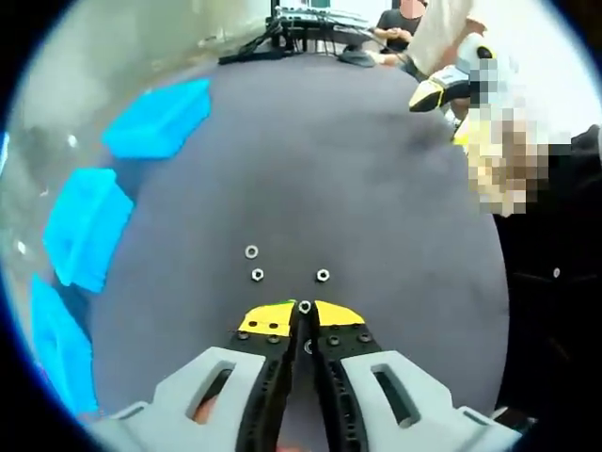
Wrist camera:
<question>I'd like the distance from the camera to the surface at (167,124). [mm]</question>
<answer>Approx. 167 mm</answer>
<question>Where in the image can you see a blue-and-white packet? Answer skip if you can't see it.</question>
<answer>skip</answer>
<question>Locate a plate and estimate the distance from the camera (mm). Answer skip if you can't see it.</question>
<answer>skip</answer>
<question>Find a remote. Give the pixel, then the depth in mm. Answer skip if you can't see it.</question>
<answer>skip</answer>
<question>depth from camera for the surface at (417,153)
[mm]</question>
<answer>Approx. 207 mm</answer>
